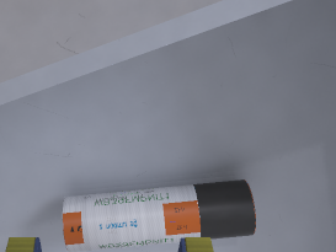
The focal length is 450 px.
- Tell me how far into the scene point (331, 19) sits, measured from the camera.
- 13.3 cm
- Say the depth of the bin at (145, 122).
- 15.3 cm
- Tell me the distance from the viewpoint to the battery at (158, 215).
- 16.3 cm
